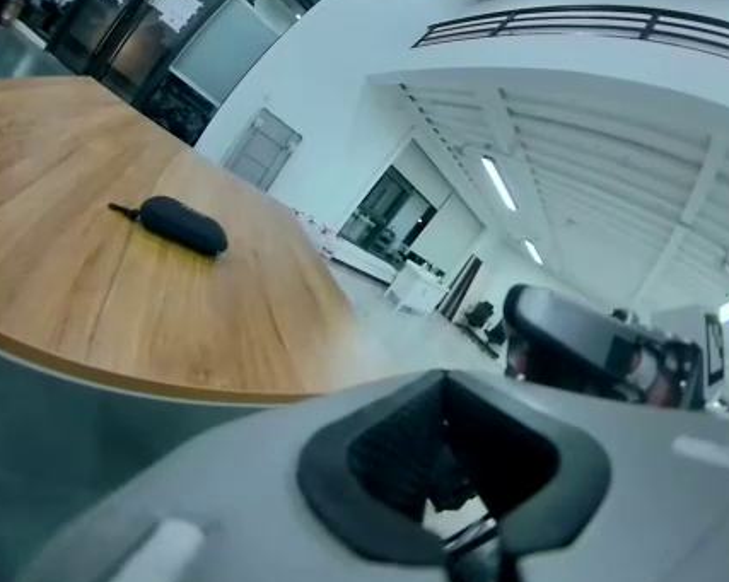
How far is the surface at (477,101) from me, looking through this camera (meters)? Answer in JSON.
Answer:
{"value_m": 1.98}
How far is the surface at (449,241) from me, looking through this camera (meters)? Answer in JSON.
Answer:
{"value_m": 5.04}
How far is the surface at (207,171) from me, looking through this camera (meters)? Answer in JSON.
Answer:
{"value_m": 0.76}
How far is the surface at (596,178) from me, looking through this camera (meters)? Answer in JSON.
Answer:
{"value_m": 1.55}
How far is the surface at (337,325) from me, looking through this camera (meters)? Answer in JSON.
Answer:
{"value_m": 0.55}
How far is the surface at (583,215) from me, looking through this camera (meters)? Answer in JSON.
Answer:
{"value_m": 2.16}
The surface at (410,19) is how far from the camera (meters)? Answer in JSON.
Answer:
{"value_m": 2.18}
